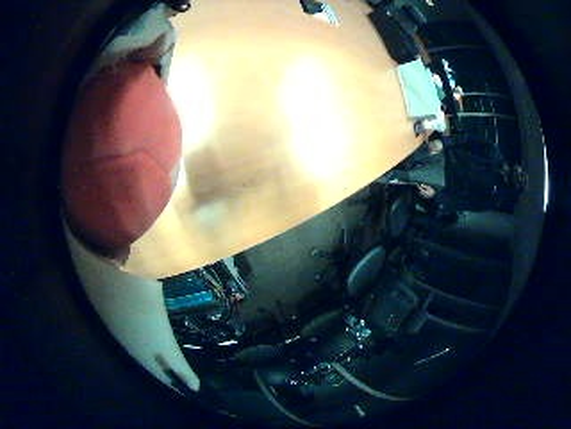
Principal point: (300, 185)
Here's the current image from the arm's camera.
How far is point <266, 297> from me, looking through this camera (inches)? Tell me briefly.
The distance from the camera to point <266, 297> is 44.7 inches.

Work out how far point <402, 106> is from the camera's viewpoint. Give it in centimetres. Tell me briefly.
Along the camera's viewing axis, point <402, 106> is 54.8 centimetres out.

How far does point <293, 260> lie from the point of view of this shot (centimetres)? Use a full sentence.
The estimated depth of point <293, 260> from the camera is 122.8 centimetres.

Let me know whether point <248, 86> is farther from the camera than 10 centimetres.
Yep.

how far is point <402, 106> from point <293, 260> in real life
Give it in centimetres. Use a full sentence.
The vector from point <293, 260> to point <402, 106> has a length of 151.9 centimetres.

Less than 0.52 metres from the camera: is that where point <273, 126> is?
Yep.

